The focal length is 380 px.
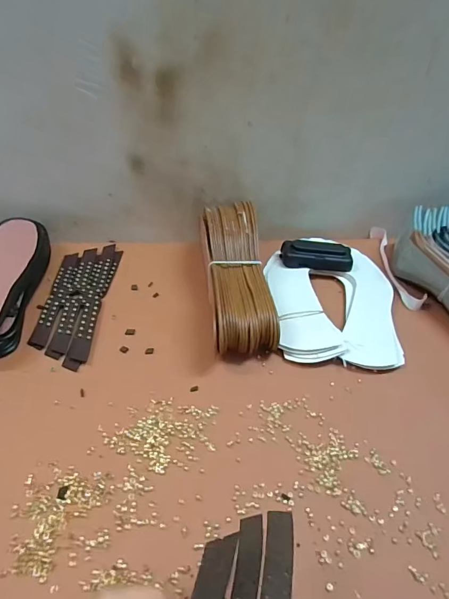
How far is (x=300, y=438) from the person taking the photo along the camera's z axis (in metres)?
0.394

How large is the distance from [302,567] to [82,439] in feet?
0.751

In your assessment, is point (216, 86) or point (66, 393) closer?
point (66, 393)

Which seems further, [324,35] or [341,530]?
[324,35]

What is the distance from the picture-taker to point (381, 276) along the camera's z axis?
568 millimetres

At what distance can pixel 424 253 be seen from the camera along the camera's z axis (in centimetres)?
53.5

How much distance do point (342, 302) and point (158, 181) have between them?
322 mm

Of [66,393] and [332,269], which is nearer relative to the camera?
[66,393]

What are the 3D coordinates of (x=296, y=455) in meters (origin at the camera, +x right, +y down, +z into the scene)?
(0.072, 0.156, 0.381)

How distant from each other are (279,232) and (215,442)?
1.245 ft

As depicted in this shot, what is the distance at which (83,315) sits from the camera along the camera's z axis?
48.3 cm

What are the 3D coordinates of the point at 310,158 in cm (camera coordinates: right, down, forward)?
(13.1, -21.4, 57.7)

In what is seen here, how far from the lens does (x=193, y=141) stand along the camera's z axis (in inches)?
20.77

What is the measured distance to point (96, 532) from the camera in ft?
1.042

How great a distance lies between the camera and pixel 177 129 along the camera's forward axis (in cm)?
51.6

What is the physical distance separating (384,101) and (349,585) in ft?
1.892

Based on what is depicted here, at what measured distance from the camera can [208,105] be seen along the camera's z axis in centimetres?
50.2

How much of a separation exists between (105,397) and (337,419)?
0.253 m

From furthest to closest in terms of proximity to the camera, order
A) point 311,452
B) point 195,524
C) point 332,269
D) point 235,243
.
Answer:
point 332,269 > point 235,243 > point 311,452 > point 195,524

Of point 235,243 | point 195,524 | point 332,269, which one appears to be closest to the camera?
point 195,524

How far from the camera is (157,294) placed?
534 mm

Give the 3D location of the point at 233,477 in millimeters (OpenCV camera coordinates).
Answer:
(8, 169, 361)

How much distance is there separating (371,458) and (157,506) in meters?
0.213
